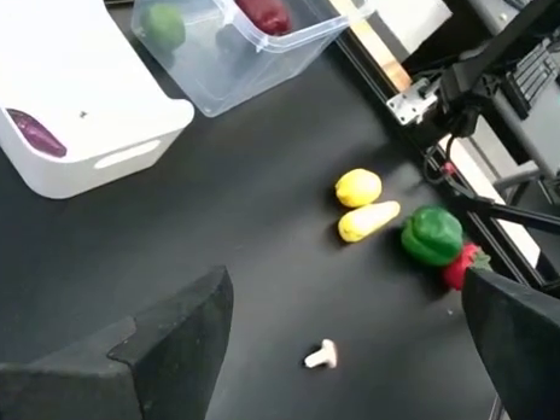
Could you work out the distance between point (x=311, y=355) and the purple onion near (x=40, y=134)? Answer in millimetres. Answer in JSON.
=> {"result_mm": 325}
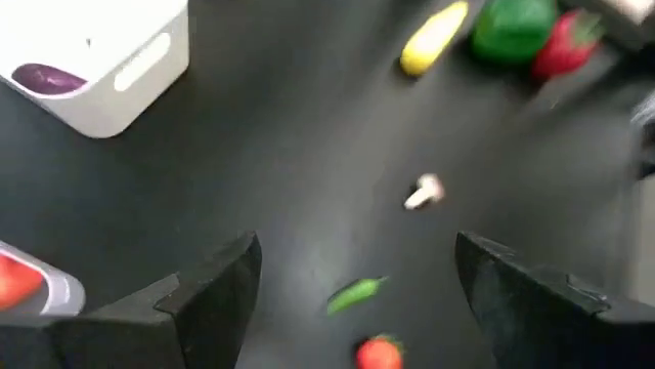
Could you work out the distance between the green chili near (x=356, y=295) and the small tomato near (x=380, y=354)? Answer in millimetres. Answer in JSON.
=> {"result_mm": 49}
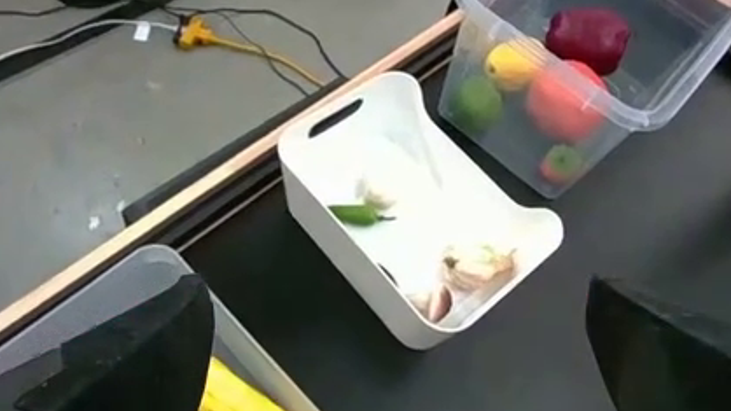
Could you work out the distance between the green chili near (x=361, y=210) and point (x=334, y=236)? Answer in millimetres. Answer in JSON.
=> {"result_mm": 64}
